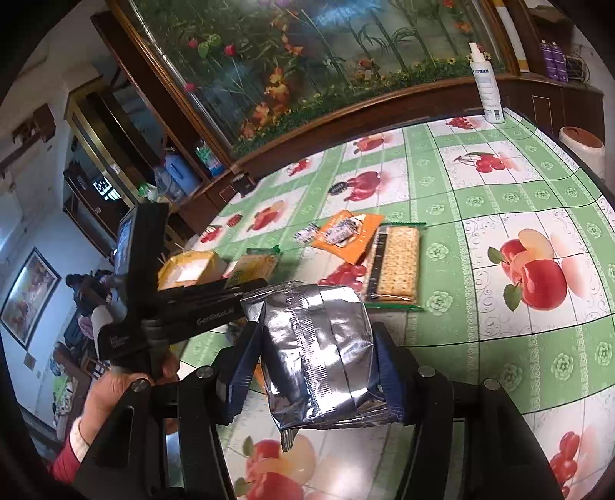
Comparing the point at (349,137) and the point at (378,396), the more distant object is the point at (349,137).
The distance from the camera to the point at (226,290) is 19 centimeters.
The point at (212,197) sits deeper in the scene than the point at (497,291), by 132 centimeters.
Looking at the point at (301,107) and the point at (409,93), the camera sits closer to the point at (409,93).
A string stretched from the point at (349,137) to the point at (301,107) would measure 33 centimeters.
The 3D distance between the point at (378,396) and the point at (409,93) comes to 121 centimeters.
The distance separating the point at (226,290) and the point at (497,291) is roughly 23 centimeters.
